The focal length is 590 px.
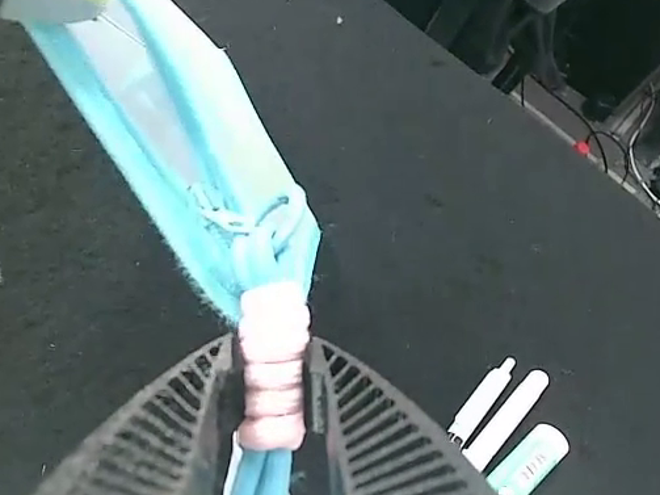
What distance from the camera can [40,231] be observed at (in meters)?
0.309

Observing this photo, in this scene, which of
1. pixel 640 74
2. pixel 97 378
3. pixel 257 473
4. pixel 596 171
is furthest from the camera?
pixel 640 74

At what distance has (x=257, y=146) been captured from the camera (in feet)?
0.450

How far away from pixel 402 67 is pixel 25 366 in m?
0.310

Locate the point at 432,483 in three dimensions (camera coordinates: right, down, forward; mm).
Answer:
(15, 35, 89)

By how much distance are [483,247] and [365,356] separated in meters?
0.111

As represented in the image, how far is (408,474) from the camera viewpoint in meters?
0.091

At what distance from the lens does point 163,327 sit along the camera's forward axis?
30.5 cm

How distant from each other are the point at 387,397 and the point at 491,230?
297 millimetres

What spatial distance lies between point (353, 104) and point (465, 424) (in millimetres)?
216

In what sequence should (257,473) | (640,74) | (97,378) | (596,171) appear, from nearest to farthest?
(257,473)
(97,378)
(596,171)
(640,74)

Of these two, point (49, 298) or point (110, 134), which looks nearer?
point (110, 134)

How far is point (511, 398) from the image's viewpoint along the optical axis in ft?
1.105

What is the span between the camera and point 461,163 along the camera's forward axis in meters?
0.405

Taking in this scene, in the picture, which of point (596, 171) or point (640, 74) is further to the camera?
point (640, 74)

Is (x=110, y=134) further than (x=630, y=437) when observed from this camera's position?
No

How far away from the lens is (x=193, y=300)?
31.5 cm

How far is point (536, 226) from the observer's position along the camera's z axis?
0.397m

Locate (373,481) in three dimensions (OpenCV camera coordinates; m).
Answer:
(0.006, 0.035, 0.090)

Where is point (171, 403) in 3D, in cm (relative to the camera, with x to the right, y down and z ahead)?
(-2.8, 2.7, 10.4)

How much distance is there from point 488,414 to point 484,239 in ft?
0.360

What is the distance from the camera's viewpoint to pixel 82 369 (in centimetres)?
28.6
